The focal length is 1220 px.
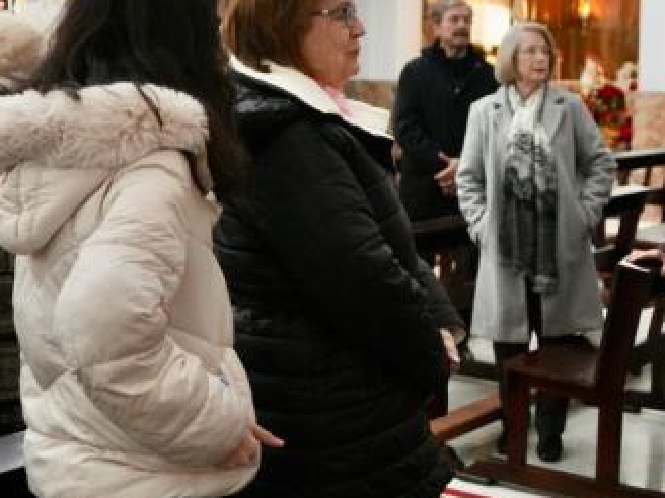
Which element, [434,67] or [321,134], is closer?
[321,134]

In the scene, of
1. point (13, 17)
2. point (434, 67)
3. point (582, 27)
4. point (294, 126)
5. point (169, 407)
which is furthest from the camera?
point (582, 27)

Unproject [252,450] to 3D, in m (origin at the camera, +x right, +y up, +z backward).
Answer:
(-0.11, -0.28, -1.74)

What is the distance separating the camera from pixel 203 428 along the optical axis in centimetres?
165

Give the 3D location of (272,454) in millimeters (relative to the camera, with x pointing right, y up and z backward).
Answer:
(-94, -333, -2047)

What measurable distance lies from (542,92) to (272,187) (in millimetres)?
2796

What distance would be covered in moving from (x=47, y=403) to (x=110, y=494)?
0.55 ft

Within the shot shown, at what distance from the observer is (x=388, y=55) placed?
441 inches

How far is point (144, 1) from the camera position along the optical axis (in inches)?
66.9

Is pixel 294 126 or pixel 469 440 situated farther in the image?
pixel 469 440

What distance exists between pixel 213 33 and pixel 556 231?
290 centimetres

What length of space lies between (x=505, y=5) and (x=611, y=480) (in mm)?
12251

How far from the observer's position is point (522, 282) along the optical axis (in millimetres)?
4577

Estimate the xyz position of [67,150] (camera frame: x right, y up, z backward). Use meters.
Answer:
(-0.34, 0.13, -1.62)

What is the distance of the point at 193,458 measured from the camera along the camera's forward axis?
1686 mm

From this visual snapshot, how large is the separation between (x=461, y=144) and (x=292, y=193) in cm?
393

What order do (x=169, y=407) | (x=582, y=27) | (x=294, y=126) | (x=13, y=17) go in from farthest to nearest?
(x=582, y=27)
(x=13, y=17)
(x=294, y=126)
(x=169, y=407)

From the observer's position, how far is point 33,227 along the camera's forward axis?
1.67 m

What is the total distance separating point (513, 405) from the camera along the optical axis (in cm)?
438

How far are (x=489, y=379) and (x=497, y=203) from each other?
139 centimetres

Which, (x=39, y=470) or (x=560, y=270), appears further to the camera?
(x=560, y=270)

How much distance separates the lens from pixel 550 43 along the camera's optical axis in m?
4.50

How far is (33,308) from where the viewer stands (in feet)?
5.73
